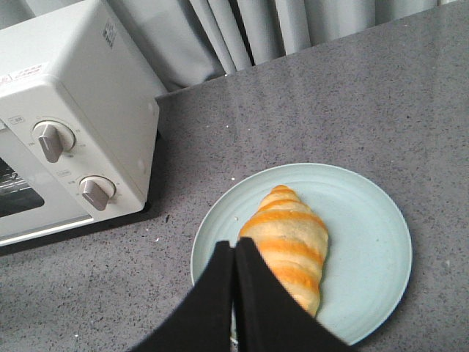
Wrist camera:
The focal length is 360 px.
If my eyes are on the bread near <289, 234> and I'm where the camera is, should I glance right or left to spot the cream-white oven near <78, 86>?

Left.

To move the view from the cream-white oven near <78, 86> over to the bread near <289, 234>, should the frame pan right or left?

Right.

